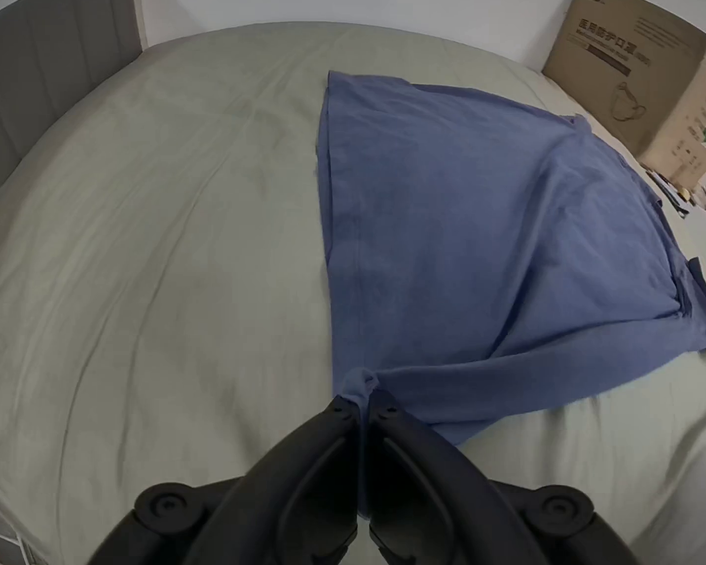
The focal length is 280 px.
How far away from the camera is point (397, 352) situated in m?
0.146

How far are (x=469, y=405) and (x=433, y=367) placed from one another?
0.031 metres

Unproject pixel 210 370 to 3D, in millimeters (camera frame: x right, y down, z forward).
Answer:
(-77, 48, 135)

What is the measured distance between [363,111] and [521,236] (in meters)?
0.211

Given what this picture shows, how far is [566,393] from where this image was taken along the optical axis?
0.137 meters

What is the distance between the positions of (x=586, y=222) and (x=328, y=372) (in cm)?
28.8

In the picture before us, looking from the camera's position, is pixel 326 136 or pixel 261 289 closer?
pixel 261 289

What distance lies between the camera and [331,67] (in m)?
0.359

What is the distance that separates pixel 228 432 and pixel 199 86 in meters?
0.444

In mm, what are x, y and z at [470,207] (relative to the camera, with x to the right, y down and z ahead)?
(95, -61, 209)

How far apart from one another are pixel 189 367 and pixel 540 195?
1.050 ft

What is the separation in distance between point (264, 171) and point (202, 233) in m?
0.075

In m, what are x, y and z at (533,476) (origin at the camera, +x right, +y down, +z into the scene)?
(0.104, 0.116, 0.116)

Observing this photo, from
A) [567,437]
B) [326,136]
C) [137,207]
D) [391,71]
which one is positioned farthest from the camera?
[391,71]

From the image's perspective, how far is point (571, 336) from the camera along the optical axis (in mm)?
153

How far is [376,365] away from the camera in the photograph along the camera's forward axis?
0.464 ft

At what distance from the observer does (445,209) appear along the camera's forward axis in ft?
0.671

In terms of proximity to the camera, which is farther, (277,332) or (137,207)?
(137,207)

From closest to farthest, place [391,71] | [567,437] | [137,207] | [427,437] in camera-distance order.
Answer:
[427,437]
[567,437]
[137,207]
[391,71]

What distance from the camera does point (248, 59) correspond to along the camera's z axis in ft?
1.225

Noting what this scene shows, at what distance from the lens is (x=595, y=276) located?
18.4 centimetres

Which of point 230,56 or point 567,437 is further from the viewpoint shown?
point 230,56

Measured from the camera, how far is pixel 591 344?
0.146m
